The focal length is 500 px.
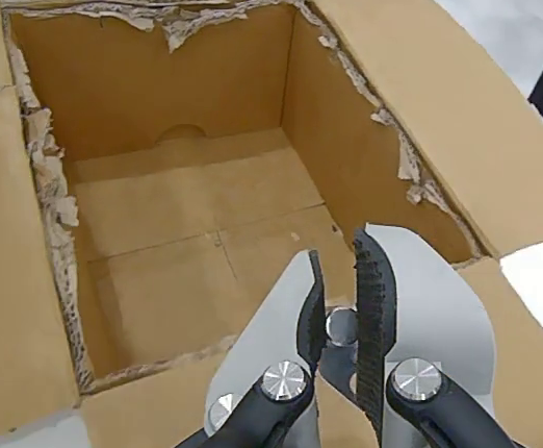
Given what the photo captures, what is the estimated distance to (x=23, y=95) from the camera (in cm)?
34.9

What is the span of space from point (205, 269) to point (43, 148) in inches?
6.80

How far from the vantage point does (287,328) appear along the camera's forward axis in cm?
10.1

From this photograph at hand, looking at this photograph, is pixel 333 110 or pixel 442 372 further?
pixel 333 110

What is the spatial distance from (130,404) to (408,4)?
0.389m

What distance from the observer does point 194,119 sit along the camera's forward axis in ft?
1.719

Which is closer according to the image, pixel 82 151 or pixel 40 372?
pixel 40 372

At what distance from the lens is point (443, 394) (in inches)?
3.07

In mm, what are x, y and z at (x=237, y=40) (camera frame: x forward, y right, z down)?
(465, -32, -161)

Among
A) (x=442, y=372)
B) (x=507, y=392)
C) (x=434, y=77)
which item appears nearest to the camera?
(x=442, y=372)

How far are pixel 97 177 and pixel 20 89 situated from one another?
0.162 m

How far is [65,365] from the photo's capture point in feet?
0.784

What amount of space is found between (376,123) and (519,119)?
4.40 inches

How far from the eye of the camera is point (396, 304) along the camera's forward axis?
0.097 metres

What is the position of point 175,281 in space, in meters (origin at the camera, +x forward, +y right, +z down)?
(0.446, -0.081, 0.049)

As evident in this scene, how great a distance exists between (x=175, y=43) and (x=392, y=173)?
209 mm

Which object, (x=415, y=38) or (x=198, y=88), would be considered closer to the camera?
(x=415, y=38)

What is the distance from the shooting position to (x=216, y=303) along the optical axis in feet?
1.427

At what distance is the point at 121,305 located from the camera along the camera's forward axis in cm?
43.2

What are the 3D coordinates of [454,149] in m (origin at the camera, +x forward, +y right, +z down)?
(0.332, 0.121, -0.052)

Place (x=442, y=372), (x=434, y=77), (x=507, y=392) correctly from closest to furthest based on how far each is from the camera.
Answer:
(x=442, y=372) → (x=507, y=392) → (x=434, y=77)

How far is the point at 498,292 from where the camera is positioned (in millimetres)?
264

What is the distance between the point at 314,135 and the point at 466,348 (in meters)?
0.418
